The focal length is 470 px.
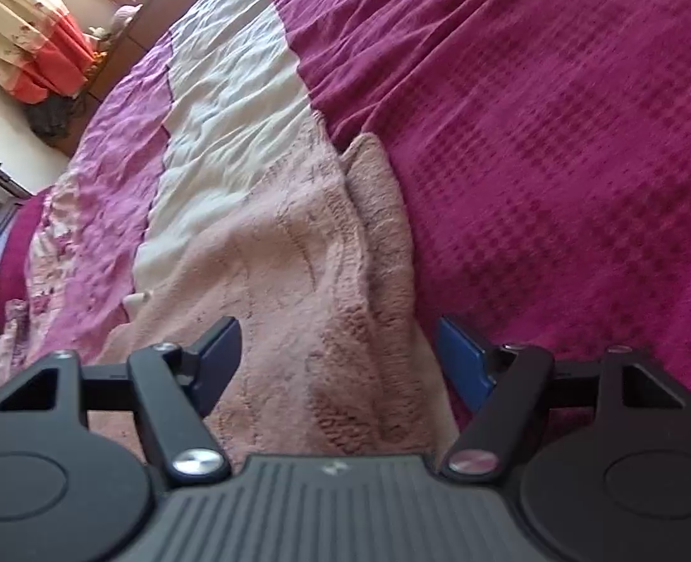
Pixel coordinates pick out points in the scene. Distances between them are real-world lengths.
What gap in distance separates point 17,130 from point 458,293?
9.167 ft

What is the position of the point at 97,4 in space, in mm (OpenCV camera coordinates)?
(-1457, -1551, 2089)

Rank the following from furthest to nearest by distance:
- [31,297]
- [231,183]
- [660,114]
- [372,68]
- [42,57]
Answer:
[42,57] → [31,297] → [231,183] → [372,68] → [660,114]

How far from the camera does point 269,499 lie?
0.177ft

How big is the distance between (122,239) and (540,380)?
676mm

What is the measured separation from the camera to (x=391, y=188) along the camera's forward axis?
0.205m

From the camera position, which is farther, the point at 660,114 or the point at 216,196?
the point at 216,196

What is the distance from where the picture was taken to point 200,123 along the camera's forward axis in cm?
59.3

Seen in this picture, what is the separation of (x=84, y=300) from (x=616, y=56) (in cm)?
74.6

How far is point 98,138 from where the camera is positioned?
1156mm

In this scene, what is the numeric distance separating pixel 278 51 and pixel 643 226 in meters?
0.464

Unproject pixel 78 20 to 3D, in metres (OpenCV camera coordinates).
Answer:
(-1.576, -1.463, 2.103)

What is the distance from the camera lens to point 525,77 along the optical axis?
6.87 inches

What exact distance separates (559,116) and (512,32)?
65 mm

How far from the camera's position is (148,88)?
39.58 inches

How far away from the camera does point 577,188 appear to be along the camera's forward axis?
0.136 m

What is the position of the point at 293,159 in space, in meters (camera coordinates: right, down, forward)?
(-0.035, -0.080, 0.300)

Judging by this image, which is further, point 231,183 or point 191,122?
point 191,122

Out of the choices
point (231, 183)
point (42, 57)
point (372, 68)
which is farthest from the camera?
point (42, 57)

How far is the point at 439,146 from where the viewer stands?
199mm

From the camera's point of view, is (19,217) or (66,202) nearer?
(66,202)

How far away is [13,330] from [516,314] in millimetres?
1221

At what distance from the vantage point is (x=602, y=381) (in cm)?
7.6
